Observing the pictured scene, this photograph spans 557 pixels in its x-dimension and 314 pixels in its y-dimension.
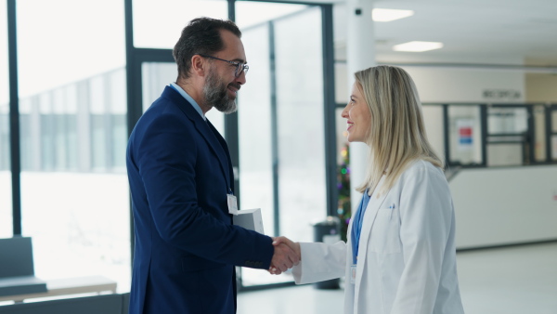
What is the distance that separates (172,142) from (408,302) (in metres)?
0.86

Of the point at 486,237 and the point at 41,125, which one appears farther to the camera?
the point at 486,237

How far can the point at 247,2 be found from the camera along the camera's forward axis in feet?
23.2

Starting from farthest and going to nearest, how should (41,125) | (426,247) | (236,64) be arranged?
(41,125), (236,64), (426,247)

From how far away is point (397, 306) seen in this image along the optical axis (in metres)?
2.05

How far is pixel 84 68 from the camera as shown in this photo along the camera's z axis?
20.9 feet

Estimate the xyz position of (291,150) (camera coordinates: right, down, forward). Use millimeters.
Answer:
(137, -66, 7387)

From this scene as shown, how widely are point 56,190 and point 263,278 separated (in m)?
2.36

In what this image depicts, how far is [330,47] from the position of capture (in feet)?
24.5

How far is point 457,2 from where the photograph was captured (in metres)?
7.64

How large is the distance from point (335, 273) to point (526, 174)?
883 cm

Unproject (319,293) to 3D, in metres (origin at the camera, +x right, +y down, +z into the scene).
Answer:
(0.43, 1.41, 6.99)

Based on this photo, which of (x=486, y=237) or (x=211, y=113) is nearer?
(x=211, y=113)

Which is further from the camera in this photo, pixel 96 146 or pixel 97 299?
pixel 96 146

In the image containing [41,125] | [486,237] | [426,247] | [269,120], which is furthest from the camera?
[486,237]

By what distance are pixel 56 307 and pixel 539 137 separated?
10.4 meters

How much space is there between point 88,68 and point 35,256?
1.80 metres

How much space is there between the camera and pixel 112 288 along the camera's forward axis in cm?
474

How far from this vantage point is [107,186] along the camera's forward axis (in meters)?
6.36

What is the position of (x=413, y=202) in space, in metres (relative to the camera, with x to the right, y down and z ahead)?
(0.41, 0.14, 2.05)

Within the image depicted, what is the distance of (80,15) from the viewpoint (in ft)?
20.8

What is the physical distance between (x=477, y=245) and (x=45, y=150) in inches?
260

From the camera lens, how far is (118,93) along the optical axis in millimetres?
6488
